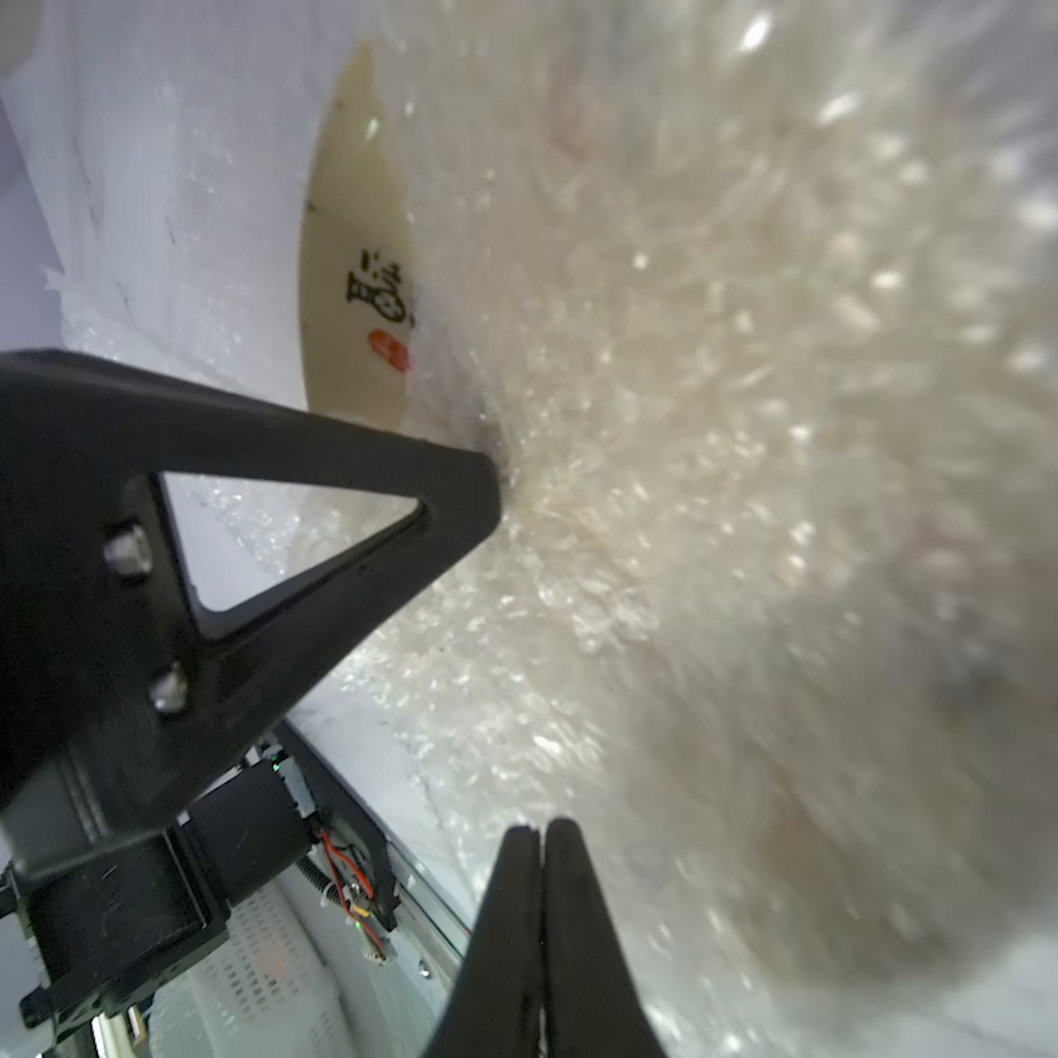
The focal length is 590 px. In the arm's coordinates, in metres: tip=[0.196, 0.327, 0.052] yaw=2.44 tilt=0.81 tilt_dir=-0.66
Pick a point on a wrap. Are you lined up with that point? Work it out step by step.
Wrap: pixel (755, 413)
Spot straight below the gripper: (668, 737)
Gap right in the picture: about 0.008 m
Gap up in the picture: about 0.064 m
Picture right, in the arm's axes = (cos(yaw), sin(yaw)) = (cos(2.44), sin(2.44)) = (-0.764, 0.645)
Picture up, in the arm's axes = (-sin(yaw), cos(yaw)) = (-0.645, -0.764)
Move = gap right * picture right + gap up * picture up = 0.008 * (-0.764, 0.645) + 0.064 * (-0.645, -0.764) = (-0.047, -0.044) m
Target = tip + move = (0.196, 0.327) + (-0.047, -0.044) = (0.149, 0.283) m
Length of the move = sqrt((-0.047)^2 + (-0.044)^2) = 0.064 m
Lined up (within 0.02 m)? 0.064 >= 0.02, so no
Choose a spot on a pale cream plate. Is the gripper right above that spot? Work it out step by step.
Pale cream plate: pixel (351, 302)
Spot straight below the gripper: (668, 737)
Gap right in the picture: about -0.087 m
Gap up in the picture: about 0.067 m
Picture right, in the arm's axes = (cos(yaw), sin(yaw)) = (cos(2.44), sin(2.44)) = (-0.764, 0.645)
Picture up, in the arm's axes = (-sin(yaw), cos(yaw)) = (-0.645, -0.764)
Move = gap right * picture right + gap up * picture up = -0.087 * (-0.764, 0.645) + 0.067 * (-0.645, -0.764) = (0.023, -0.107) m
Target = tip + move = (0.196, 0.327) + (0.023, -0.107) = (0.219, 0.220) m
Length of the move = sqrt(0.023^2 + (-0.107)^2) = 0.109 m
Lined up (within 0.02 m)? 0.109 >= 0.02, so no
